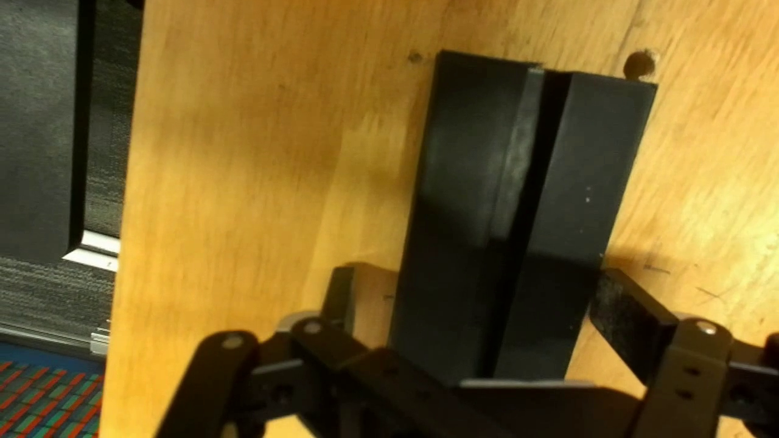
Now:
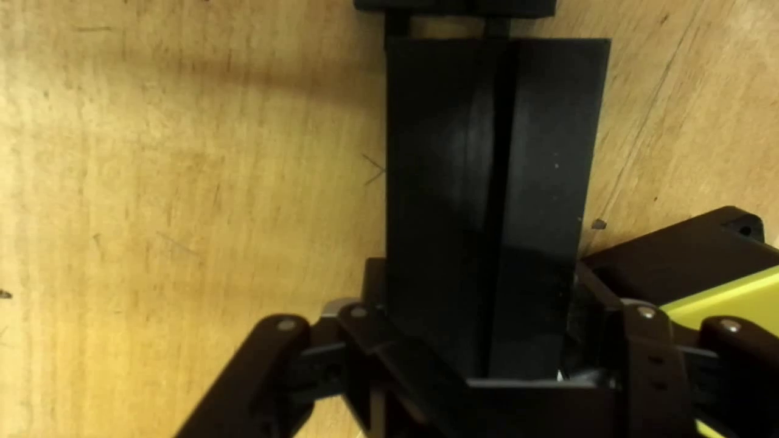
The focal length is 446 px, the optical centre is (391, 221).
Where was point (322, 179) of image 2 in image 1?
out of view
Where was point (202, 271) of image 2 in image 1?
out of view
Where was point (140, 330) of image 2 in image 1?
out of view
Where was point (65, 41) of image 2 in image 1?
out of view
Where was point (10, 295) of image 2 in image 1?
out of view
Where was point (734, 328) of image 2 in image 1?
on the gripper
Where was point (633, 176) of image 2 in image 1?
out of view
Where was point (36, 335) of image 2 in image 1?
out of view
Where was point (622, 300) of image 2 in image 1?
on the gripper
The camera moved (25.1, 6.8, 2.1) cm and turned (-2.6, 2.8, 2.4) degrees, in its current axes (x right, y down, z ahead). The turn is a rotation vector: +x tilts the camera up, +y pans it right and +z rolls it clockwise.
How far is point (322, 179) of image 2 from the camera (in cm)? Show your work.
Same point in image 1: out of view, so can't triangulate
Depth by eye ~ 17.1 cm
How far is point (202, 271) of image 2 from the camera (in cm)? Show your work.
Same point in image 1: out of view, so can't triangulate
Depth by eye ~ 18.1 cm
